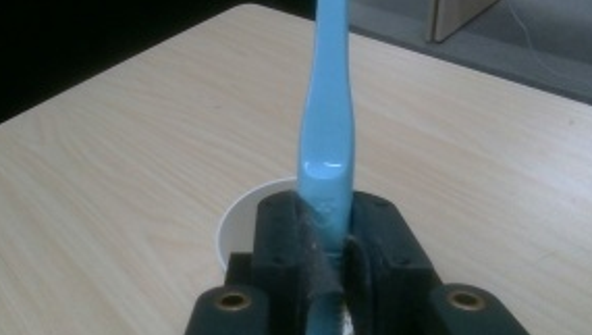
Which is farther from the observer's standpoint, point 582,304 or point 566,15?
point 566,15

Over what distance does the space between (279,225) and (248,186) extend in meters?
0.296

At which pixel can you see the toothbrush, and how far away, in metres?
(325, 136), 0.092 metres

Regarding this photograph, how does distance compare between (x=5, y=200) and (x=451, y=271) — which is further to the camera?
(x=5, y=200)

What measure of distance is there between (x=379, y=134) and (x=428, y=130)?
44mm

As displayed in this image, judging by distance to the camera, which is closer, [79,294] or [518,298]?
[518,298]

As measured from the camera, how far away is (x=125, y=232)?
0.356 metres

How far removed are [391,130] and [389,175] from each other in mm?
61

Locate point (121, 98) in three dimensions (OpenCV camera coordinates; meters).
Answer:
(-0.197, -0.077, 0.509)

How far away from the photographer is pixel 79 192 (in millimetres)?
398

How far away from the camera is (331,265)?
0.091 metres

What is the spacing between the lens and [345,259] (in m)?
0.091

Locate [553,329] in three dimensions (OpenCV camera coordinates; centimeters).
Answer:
(15.0, 9.5, 26.2)

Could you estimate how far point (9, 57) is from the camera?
25.40 inches

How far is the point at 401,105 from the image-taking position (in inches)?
17.39

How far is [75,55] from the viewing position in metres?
0.728

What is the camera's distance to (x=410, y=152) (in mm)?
390

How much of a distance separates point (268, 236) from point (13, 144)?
1.585 ft
